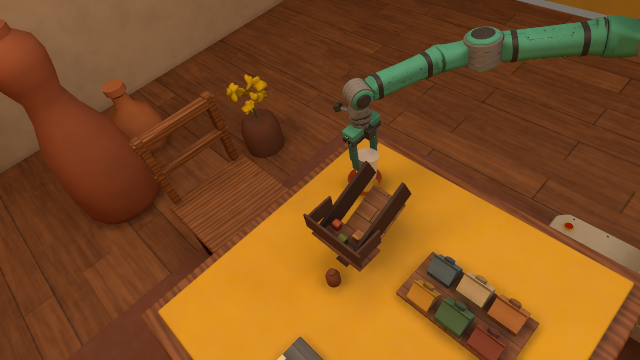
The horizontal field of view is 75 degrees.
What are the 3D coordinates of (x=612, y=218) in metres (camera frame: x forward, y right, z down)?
(2.112, 1.481, 0.195)

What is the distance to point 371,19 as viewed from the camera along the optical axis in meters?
3.701

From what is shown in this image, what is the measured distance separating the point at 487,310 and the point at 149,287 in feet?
5.939

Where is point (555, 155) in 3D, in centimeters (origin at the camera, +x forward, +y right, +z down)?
(242.2, 136.8, -14.2)

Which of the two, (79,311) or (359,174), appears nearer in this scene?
(359,174)

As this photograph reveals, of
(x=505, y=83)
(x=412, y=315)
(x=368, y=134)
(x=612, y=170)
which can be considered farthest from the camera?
(x=505, y=83)

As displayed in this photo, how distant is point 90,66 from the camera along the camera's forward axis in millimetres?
3213

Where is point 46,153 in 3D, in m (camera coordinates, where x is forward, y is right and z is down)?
(2.213, -1.451, -0.141)

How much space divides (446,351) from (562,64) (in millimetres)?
2590

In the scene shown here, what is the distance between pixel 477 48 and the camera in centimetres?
116.4

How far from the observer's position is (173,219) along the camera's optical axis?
8.426 ft

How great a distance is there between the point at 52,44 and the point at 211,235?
2.157m

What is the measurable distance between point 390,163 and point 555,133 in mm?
1520

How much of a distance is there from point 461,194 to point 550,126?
4.991 feet

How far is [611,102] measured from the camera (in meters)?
2.618

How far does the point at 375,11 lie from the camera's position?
12.396 ft

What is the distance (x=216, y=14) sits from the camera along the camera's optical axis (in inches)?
147.56

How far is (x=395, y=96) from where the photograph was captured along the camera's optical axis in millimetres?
2981

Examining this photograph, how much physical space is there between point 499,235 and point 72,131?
6.836 ft

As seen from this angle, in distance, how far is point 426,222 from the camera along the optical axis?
138.3cm

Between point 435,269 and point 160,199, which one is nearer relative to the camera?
point 435,269

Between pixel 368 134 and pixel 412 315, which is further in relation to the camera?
pixel 368 134

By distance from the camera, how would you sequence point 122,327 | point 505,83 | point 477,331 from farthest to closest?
point 505,83, point 122,327, point 477,331
